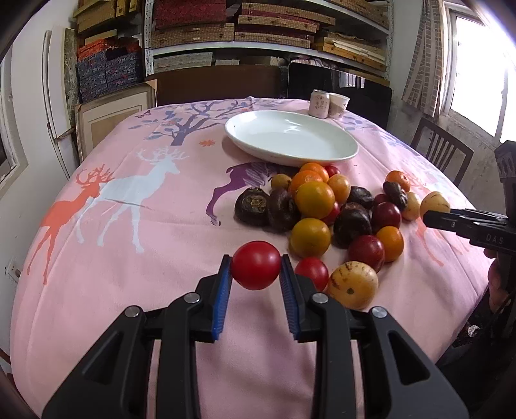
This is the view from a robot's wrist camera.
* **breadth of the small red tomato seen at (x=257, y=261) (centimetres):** 2.7
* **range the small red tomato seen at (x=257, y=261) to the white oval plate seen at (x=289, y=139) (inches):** 13.3
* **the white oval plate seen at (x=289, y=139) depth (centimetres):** 38.4
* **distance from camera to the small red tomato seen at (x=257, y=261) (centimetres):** 10.5
